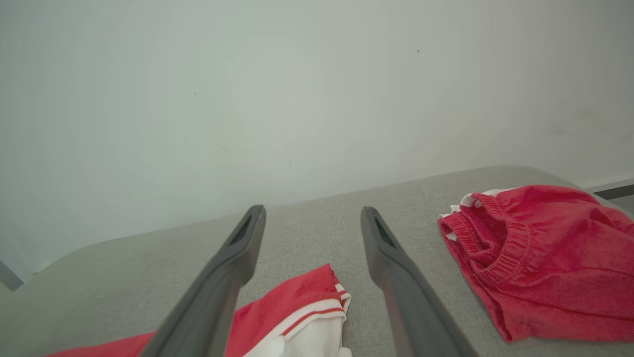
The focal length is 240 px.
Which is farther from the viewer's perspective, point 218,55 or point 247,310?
point 218,55

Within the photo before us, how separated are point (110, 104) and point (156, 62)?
188mm

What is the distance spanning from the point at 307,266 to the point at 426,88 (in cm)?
48.8

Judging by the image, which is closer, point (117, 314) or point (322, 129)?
point (117, 314)

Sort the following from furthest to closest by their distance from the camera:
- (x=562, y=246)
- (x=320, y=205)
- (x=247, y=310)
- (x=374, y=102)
(x=374, y=102) → (x=320, y=205) → (x=247, y=310) → (x=562, y=246)

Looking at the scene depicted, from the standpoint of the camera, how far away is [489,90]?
0.56m

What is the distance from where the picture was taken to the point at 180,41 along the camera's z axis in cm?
52.7

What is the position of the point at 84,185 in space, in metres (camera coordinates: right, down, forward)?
(-0.733, 0.023, 0.747)

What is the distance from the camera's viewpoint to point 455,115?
1.930 ft

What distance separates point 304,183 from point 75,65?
0.64 meters

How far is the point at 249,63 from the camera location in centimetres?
54.3

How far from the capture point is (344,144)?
2.103 ft

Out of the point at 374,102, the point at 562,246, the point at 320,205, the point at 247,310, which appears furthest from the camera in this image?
the point at 374,102

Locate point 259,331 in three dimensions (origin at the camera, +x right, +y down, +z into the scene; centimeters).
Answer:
(-5.3, 14.5, 22.8)

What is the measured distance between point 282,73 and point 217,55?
0.15 metres

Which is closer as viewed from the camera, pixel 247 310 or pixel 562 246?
pixel 562 246

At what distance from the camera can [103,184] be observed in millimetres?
740

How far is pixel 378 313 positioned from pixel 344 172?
48.0 cm

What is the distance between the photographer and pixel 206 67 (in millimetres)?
550

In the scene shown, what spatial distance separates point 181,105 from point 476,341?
0.69 metres

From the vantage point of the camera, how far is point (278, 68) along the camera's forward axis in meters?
0.55

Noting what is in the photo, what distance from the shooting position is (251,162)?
676 millimetres

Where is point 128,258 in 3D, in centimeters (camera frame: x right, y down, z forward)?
(-34.2, 14.7, 43.6)
